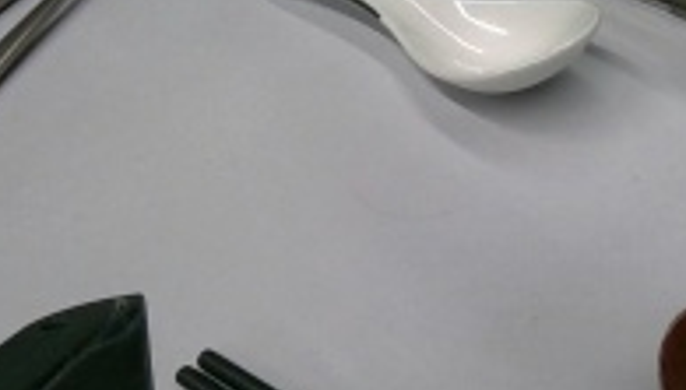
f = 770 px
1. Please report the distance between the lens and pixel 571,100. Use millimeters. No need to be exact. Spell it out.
Two hundred one millimetres
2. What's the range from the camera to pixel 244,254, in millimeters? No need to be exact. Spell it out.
One hundred eighty-six millimetres
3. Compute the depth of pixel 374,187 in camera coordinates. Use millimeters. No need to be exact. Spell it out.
One hundred ninety-three millimetres
